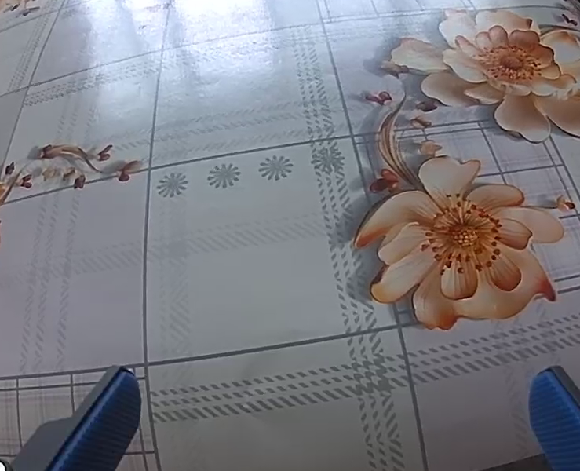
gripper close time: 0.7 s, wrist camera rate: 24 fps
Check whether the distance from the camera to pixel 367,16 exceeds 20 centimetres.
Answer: Yes.
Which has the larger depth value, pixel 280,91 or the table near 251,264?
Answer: Pixel 280,91.
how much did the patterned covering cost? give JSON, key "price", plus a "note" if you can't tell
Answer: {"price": null, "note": "can't tell the price from a photo"}
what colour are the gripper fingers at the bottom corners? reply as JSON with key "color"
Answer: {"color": "blue"}
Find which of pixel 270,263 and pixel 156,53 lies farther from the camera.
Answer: Pixel 156,53.
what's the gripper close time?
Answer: 0.7 s
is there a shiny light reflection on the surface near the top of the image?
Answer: Yes, there's a bright glare near the top.
